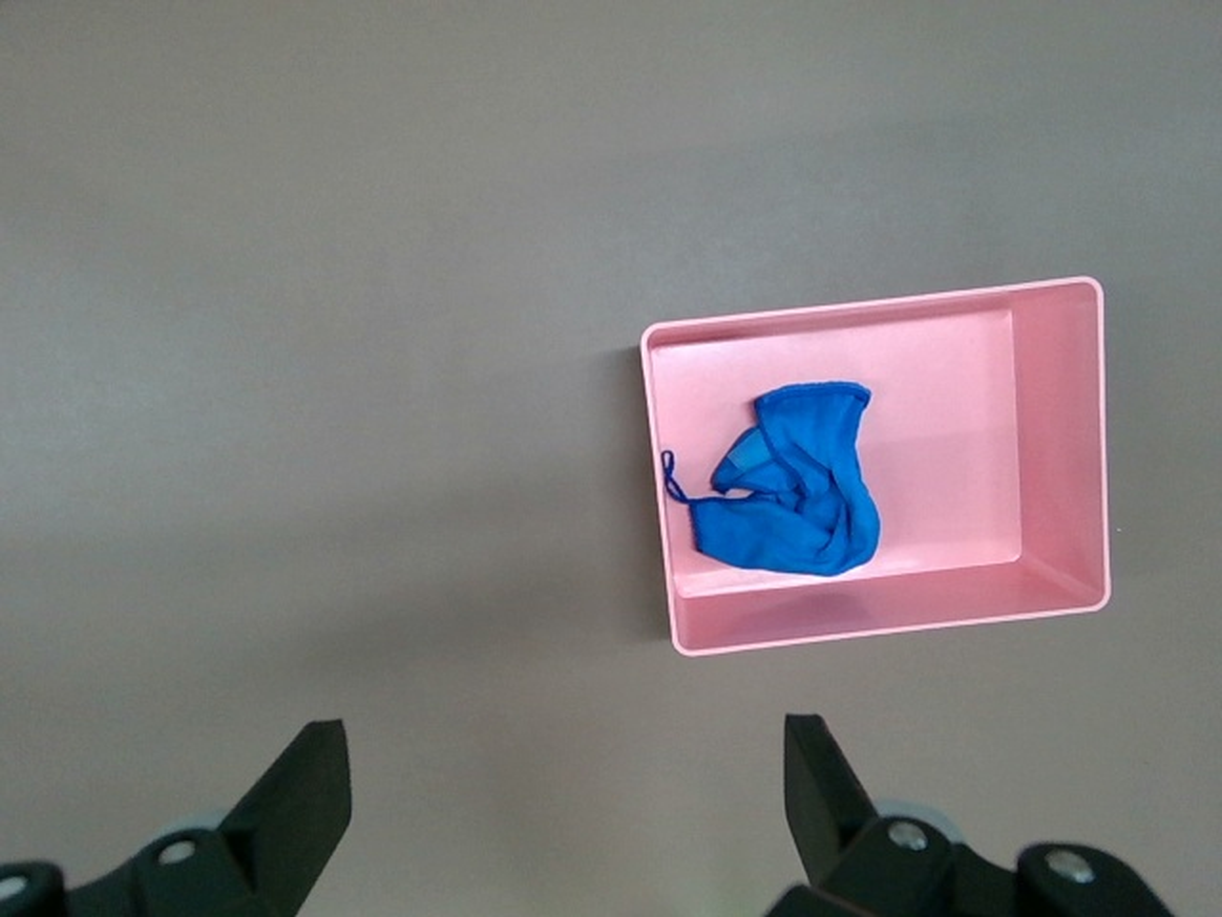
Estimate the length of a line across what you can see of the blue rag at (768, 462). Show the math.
Real size ~ 14.5 cm
Opposite edges: (763, 394), (777, 569)
Apparent size = sqrt((777 - 763)**2 + (569 - 394)**2) = 176 px
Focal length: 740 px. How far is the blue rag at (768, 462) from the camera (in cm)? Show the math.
Distance = focal length * real size / apparent size = 740 * 14.5 / 176 = 61.0 cm
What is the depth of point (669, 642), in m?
0.65
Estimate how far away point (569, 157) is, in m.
0.59
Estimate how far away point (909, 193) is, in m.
0.59
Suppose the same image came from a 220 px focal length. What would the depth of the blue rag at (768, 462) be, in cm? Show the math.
Distance = focal length * real size / apparent size = 220 * 14.5 / 176 = 18.1 cm
